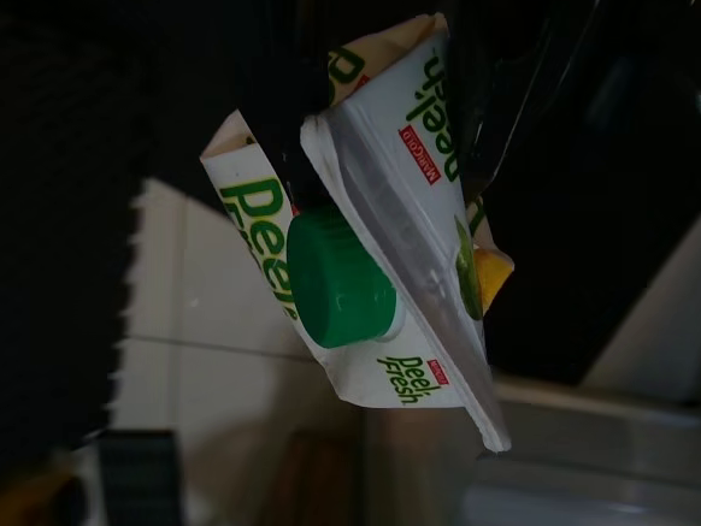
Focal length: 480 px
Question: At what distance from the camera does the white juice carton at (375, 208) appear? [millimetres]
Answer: Looks like 68 millimetres.

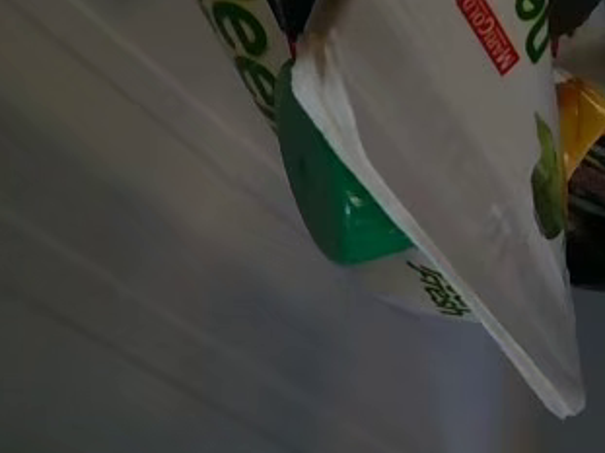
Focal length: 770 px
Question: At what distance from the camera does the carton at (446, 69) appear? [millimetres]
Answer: Looks like 78 millimetres.

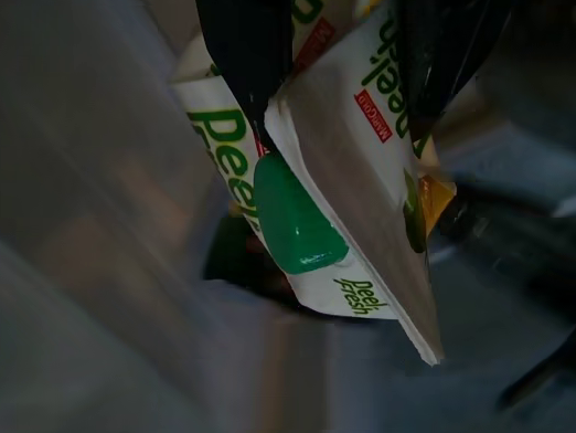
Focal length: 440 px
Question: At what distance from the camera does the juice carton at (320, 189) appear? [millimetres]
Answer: Looks like 68 millimetres.

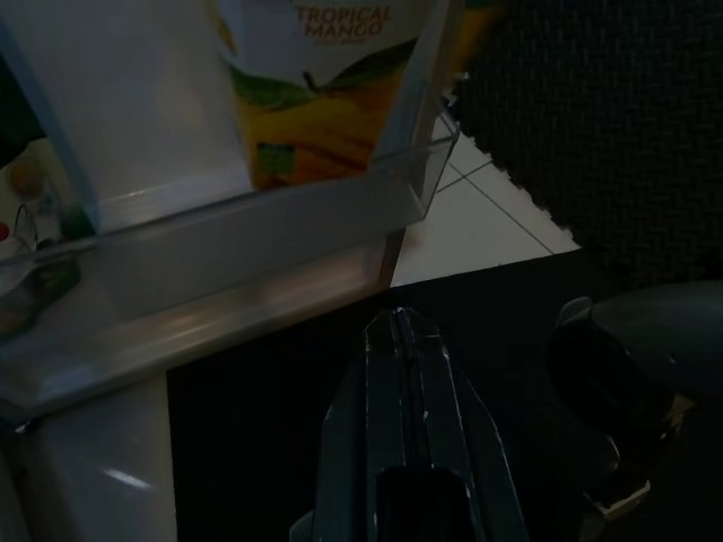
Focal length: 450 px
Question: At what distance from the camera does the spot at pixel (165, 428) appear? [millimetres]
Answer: Looks like 586 millimetres.

